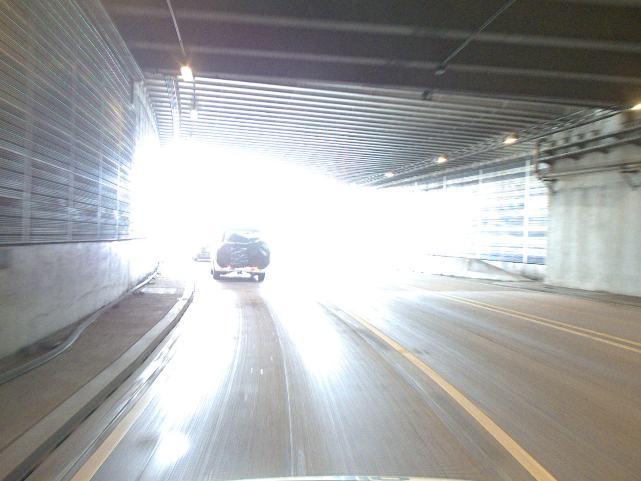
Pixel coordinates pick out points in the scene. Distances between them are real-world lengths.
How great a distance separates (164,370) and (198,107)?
45.8 ft

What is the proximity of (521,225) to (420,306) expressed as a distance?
43.4 ft

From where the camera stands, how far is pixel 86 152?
10.6 meters

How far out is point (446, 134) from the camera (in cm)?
2347

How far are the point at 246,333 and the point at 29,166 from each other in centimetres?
413

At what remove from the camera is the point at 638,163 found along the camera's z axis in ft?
55.6

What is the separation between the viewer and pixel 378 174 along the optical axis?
3824 centimetres

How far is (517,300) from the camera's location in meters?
15.9

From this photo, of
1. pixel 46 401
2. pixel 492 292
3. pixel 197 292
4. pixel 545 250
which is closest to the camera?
pixel 46 401

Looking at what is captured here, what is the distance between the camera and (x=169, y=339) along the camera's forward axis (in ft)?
32.2

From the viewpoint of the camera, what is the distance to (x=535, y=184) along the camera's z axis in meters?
25.5

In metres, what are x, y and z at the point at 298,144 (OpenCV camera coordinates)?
(-0.92, -3.84, 27.33)

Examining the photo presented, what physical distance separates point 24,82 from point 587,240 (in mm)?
16772

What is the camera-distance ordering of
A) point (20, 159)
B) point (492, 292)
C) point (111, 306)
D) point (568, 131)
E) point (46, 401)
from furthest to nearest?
point (568, 131), point (492, 292), point (111, 306), point (20, 159), point (46, 401)

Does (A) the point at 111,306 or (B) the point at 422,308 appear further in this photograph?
(B) the point at 422,308

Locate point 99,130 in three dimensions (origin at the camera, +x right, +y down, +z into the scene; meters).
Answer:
(-3.95, -1.87, 11.58)

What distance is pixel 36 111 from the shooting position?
8.07m

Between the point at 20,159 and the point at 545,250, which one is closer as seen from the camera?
the point at 20,159

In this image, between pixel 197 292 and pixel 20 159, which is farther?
pixel 197 292

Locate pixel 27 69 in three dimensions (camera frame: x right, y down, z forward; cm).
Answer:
(-349, -195, 772)

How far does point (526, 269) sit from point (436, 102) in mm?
10551

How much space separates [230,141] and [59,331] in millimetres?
18927

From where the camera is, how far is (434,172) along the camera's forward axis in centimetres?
3544
